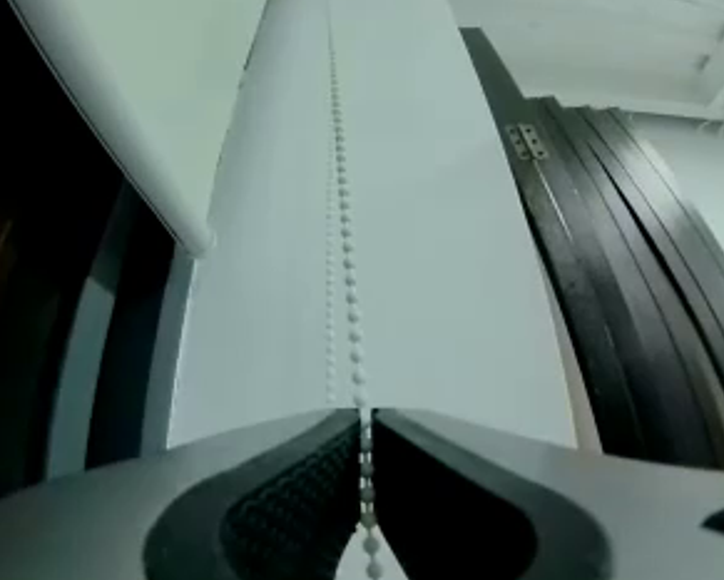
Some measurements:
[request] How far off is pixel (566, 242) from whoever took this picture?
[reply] 33.1 cm.
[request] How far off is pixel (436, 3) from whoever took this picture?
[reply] 39.3 cm.
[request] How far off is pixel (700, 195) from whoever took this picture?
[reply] 158.8 cm.
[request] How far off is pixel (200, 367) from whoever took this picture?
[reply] 22.6 cm.
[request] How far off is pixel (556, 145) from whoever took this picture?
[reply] 53.5 cm.
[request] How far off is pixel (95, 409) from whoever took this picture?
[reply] 18.1 cm.
